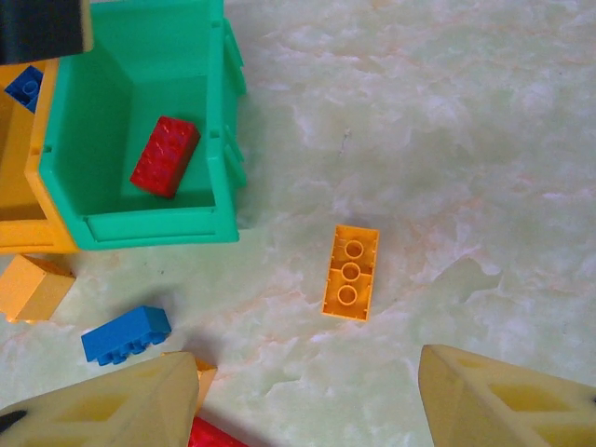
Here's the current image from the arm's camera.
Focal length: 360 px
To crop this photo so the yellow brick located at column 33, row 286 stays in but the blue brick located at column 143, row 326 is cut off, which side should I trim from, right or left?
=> right
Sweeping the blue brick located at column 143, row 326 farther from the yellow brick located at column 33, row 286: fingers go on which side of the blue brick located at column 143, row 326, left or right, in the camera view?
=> left
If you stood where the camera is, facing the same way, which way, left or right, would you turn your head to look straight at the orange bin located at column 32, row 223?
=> left
